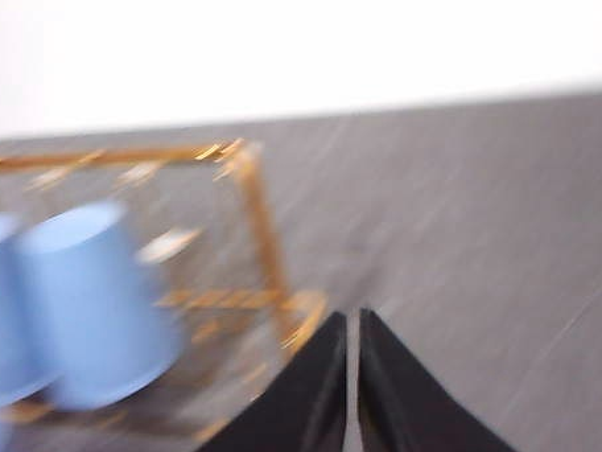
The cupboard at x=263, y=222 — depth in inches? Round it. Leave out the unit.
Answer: 15
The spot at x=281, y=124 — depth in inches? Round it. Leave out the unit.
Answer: 33
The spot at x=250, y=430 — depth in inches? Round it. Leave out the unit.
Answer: 3
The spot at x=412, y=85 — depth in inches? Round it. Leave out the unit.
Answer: 30
